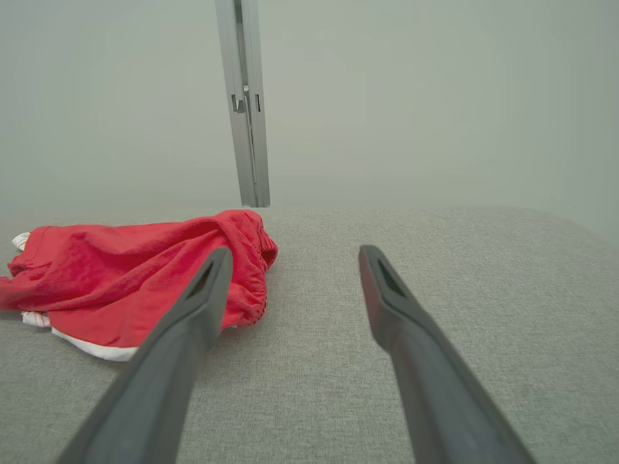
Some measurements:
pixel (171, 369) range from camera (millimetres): 64
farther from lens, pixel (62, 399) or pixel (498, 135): pixel (498, 135)
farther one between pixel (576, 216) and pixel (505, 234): pixel (576, 216)
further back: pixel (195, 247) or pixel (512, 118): pixel (512, 118)
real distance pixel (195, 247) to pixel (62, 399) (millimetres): 139
